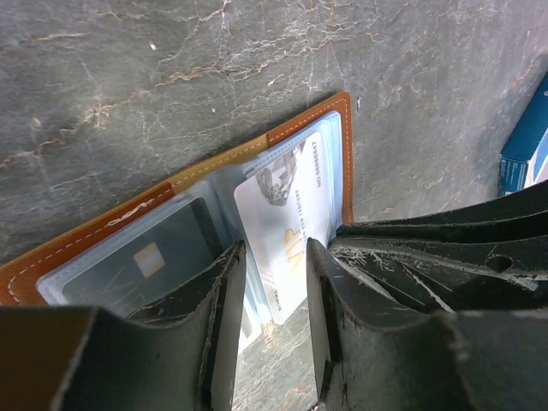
The remaining forward travel before the fingers are even with the whitish VIP credit card @ (284, 203) is 0.016 m.
The black VIP card @ (168, 254) sits 0.047 m from the gripper's fingertips.
The Euclidean distance from the gripper fingertips to the card holder @ (21, 273) is 0.090 m.
